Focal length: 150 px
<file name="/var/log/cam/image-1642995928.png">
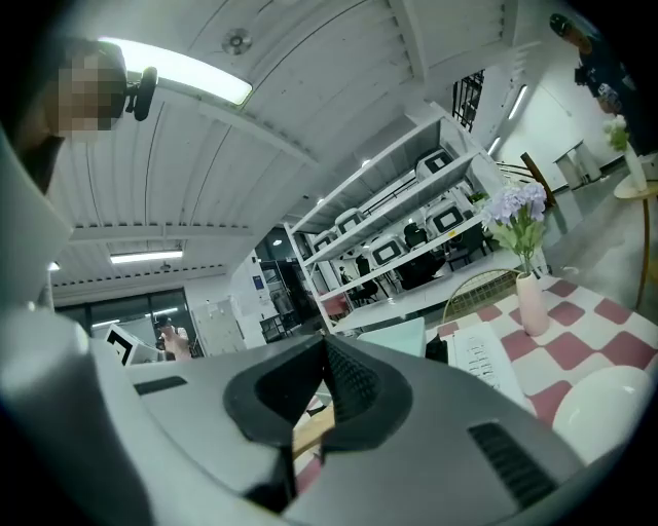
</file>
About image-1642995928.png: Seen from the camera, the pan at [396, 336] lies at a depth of one foot.
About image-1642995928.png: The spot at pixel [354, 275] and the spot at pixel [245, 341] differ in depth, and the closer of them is the spot at pixel [245, 341].
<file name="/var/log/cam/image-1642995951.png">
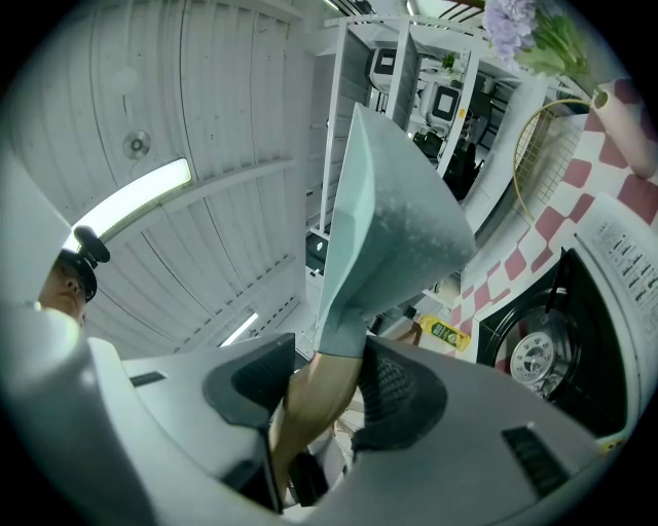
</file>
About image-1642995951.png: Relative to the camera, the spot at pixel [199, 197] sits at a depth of four feet.
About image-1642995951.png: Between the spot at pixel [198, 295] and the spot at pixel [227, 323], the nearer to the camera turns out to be the spot at pixel [198, 295].
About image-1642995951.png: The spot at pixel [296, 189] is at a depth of seven feet.
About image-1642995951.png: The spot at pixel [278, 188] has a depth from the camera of seven feet.
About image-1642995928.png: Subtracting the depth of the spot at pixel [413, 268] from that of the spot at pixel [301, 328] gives eleven feet.
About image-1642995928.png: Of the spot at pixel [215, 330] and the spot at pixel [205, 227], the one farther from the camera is the spot at pixel [215, 330].
